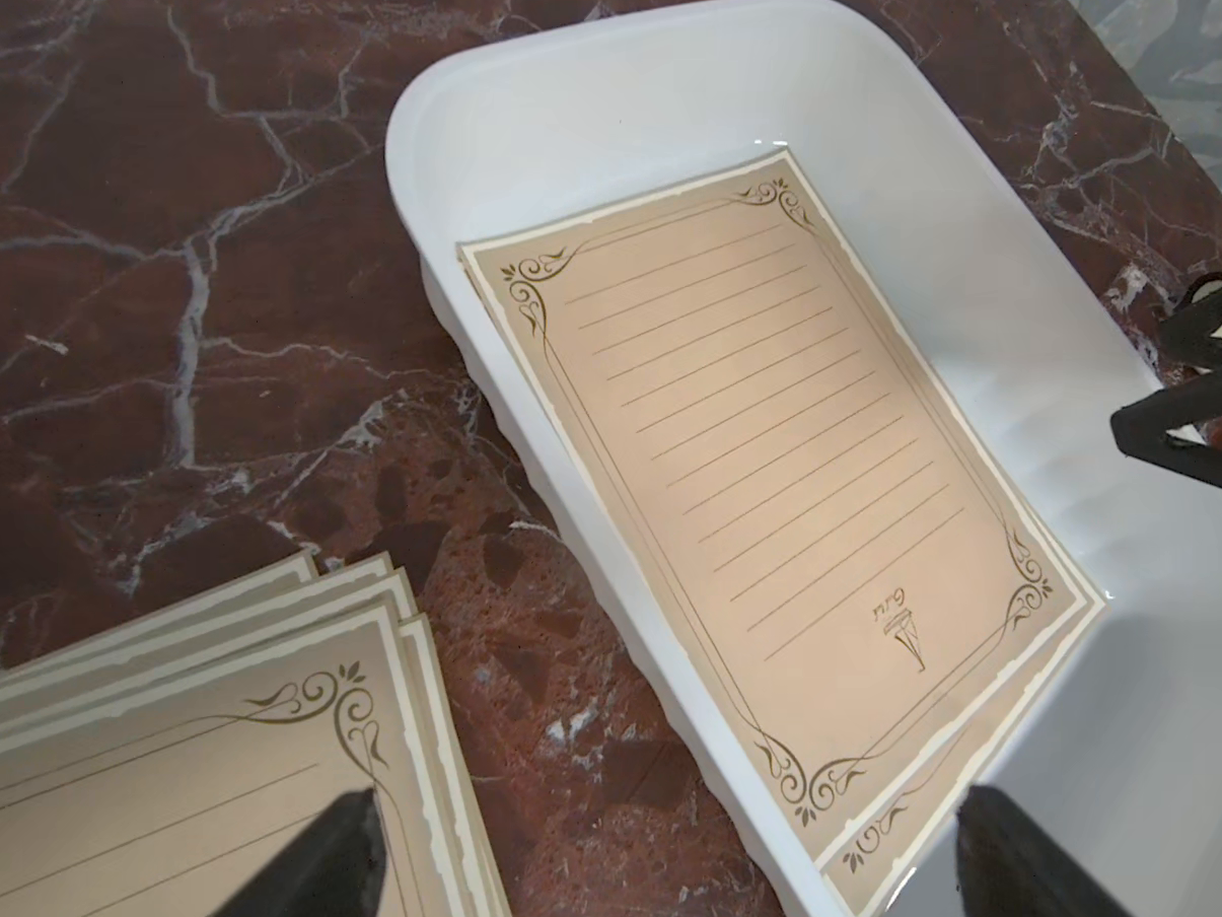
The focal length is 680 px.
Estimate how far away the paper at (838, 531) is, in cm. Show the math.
Real size ≈ 26.4 cm
Edge pixels: (639, 199), (974, 758)
Size in pixels = sqrt((974 - 639)^2 + (758 - 199)^2) = 652 px
Distance from the camera = focal length * real size / size in pixels = 680 * 26.4 / 652 = 27.5 cm
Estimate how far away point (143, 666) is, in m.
0.20
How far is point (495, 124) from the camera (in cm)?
24.3
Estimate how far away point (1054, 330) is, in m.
0.31
